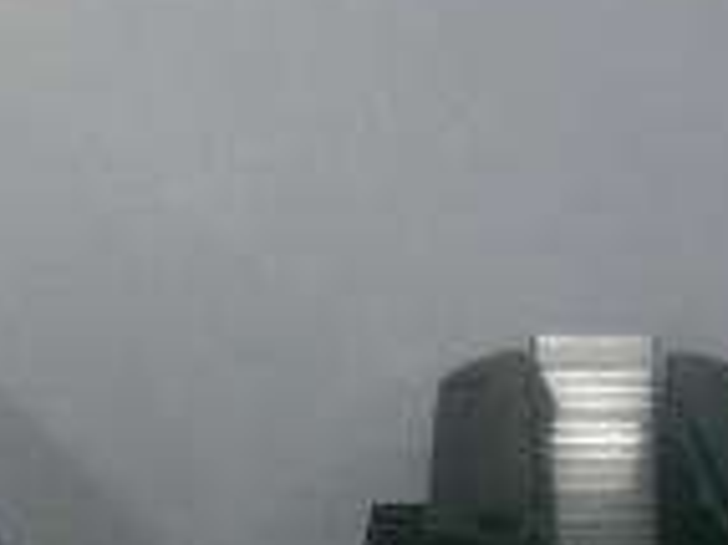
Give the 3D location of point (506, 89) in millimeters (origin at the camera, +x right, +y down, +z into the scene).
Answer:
(16, -20, 121)

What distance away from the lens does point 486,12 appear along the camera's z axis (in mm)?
124

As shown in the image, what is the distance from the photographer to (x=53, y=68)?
0.130 m

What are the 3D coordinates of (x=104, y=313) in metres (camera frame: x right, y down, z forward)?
(-0.027, 0.005, 0.121)

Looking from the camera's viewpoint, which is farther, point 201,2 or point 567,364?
point 201,2

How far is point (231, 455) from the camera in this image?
0.375 ft

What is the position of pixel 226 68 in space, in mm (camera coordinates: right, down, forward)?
(-15, -22, 127)

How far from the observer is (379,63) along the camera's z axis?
0.407 feet

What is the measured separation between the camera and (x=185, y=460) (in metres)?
0.115

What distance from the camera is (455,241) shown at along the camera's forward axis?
0.385 feet

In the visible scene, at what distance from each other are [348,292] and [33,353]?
34 millimetres

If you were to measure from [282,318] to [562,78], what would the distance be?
0.040m

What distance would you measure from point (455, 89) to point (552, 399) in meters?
0.041

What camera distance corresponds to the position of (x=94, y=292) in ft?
0.399

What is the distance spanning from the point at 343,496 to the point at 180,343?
2.4 cm

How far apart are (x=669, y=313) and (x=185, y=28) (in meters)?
0.062

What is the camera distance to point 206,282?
120 millimetres

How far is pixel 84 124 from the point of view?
127mm
